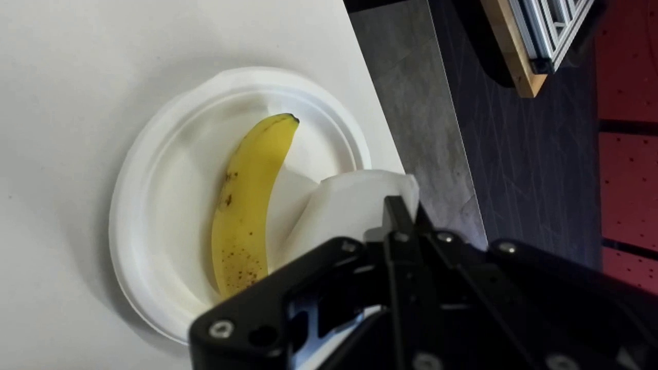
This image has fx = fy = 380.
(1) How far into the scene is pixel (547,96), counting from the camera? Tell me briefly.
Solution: 237.2cm.
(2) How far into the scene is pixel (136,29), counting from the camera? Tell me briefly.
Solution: 23.6cm.
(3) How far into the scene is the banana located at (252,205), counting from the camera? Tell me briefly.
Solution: 27.2cm.
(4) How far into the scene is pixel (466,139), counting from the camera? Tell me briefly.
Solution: 195.6cm.
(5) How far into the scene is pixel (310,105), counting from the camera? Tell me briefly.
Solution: 30.9cm.
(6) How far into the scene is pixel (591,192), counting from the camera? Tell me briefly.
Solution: 310.9cm.
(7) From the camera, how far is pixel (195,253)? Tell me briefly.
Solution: Estimated at 28.8cm.
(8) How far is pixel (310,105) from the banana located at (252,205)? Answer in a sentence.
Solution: They're about 9.7cm apart.
